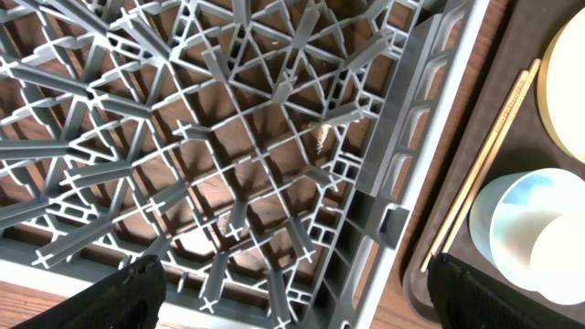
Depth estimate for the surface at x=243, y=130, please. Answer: It's about 28.7 centimeters away.
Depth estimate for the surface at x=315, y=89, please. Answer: It's about 28.4 centimeters away.
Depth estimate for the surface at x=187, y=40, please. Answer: It's about 26.0 centimeters away.
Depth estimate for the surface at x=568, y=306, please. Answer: It's about 35.1 centimeters away.
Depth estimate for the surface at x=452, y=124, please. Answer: It's about 31.3 centimeters away.
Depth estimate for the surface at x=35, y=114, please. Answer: It's about 24.4 centimeters away.
